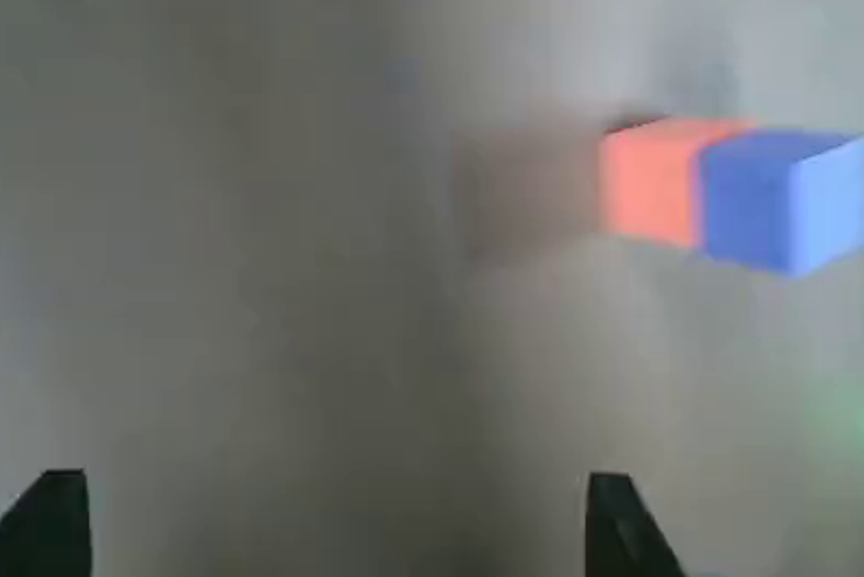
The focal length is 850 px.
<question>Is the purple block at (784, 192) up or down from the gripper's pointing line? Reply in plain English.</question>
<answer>In the gripper frame, the vertical direction toward the purple block at (784, 192) is up.</answer>
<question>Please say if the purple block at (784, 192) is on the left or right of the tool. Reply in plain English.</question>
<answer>The purple block at (784, 192) is positioned to the gripper's right.</answer>
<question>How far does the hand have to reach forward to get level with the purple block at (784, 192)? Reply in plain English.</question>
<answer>In the pointing direction, the distance still to close between the jaws and the purple block at (784, 192) is 10.2 inches.</answer>
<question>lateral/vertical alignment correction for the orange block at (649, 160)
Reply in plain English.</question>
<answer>Depth aside, aligning with the orange block at (649, 160) needs a move of 5.9 inches right and 1.5 inches up.</answer>
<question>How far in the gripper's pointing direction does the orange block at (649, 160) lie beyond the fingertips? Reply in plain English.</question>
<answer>The along-axis distance from the fingertips to the orange block at (649, 160) works out to 13.0 inches.</answer>
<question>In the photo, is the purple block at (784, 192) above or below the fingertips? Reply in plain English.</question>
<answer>In the photo, the purple block at (784, 192) is above the fingertips.</answer>
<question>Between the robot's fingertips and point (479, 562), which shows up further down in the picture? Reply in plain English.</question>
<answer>Point (479, 562) is further down in the picture.</answer>
